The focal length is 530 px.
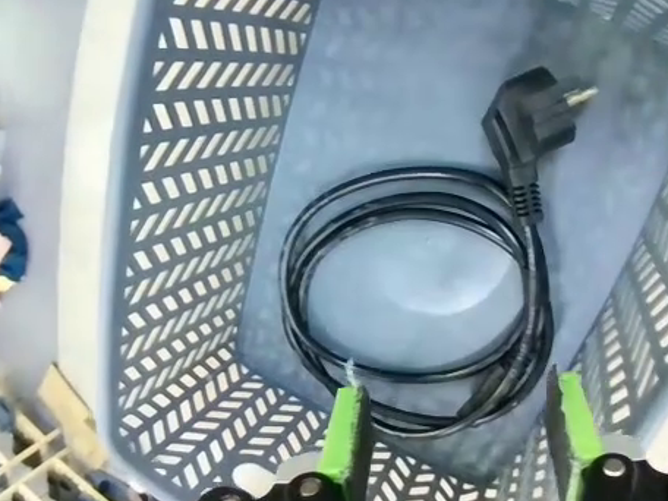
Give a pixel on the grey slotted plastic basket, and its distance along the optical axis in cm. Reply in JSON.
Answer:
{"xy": [194, 189], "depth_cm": 25.0}

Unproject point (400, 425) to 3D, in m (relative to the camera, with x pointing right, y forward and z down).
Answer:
(0.039, 0.294, 0.101)

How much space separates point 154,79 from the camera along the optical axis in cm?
19.4

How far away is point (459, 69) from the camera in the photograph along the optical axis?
9.78 inches

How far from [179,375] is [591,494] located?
27.0 centimetres

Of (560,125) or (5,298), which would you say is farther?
(5,298)

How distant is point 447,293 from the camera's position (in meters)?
0.29

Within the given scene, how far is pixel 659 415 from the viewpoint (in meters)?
0.14

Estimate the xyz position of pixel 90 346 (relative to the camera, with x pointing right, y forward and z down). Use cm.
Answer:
(-92.1, 184.0, 36.2)

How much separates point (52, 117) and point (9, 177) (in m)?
0.40

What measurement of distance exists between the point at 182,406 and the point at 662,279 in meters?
0.27

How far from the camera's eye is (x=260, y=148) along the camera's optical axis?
0.933ft

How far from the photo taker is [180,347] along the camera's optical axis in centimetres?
29.9

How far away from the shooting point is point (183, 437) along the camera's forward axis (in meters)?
0.29

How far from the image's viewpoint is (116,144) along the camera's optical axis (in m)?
0.20

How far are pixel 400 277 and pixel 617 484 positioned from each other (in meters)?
0.21

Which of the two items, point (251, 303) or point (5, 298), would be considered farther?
point (5, 298)

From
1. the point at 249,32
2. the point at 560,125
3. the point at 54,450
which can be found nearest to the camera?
the point at 560,125
